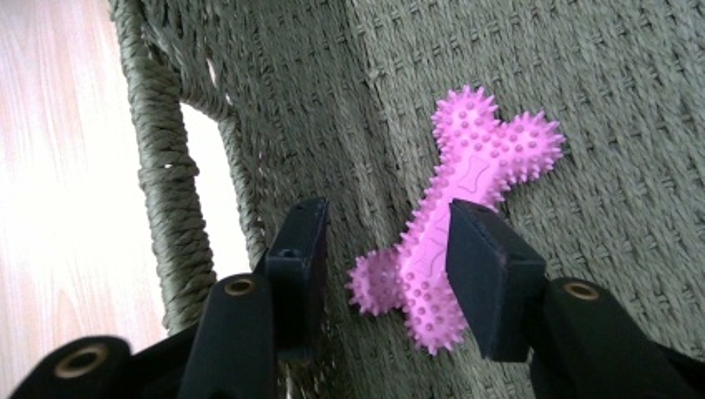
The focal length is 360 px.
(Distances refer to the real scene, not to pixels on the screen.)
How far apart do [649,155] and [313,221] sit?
0.566 ft

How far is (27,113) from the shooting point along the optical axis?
0.860 feet

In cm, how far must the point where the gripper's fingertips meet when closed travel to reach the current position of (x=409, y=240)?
5.3

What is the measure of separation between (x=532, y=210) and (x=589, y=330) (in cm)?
13.5

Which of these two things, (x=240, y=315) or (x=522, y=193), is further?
(x=522, y=193)

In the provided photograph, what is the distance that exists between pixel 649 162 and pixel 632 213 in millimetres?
26

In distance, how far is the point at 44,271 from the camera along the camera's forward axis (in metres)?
0.245

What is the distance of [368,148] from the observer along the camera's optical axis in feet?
0.652

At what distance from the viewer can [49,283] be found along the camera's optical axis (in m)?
0.243

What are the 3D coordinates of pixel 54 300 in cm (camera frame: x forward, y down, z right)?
(24.1, 6.8, -20.0)

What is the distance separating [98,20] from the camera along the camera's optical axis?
0.256 metres

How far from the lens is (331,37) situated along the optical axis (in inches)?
8.23

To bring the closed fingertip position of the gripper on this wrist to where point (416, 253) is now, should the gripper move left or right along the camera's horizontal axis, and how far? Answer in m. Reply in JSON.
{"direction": "right", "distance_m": 0.020}

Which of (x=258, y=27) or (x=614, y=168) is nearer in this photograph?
(x=614, y=168)

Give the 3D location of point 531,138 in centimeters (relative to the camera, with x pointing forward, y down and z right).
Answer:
(15.1, -2.5, 7.5)

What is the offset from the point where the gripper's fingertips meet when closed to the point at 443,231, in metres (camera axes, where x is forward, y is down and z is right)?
(0.045, 0.008, 0.031)

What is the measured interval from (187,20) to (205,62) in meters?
0.015

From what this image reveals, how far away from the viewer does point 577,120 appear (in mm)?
177

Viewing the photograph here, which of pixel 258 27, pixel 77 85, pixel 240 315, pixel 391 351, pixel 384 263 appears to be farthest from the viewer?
pixel 77 85

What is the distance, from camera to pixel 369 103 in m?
0.200

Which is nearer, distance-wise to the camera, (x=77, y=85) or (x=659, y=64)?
(x=659, y=64)

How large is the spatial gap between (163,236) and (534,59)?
190 mm

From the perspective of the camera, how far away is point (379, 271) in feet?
0.533

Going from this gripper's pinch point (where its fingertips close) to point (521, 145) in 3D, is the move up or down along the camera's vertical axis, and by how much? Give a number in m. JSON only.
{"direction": "up", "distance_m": 0.029}

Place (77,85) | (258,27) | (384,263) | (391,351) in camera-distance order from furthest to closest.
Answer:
(77,85)
(258,27)
(391,351)
(384,263)

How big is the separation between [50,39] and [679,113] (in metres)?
0.395

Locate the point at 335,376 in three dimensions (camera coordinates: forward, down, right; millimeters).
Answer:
(185, 91, -9)
